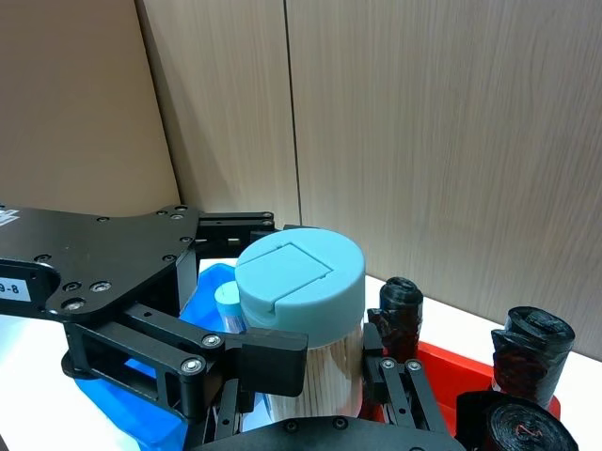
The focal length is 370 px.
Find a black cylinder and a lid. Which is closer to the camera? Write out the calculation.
Black cylinder: at (533, 345), depth ~ 28.6 cm
Lid: at (299, 276), depth ~ 12.2 cm
Compare the depths: 12.2 < 28.6
Closer: lid
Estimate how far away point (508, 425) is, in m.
0.22
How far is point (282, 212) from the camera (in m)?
0.72
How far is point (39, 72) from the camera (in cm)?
63.2
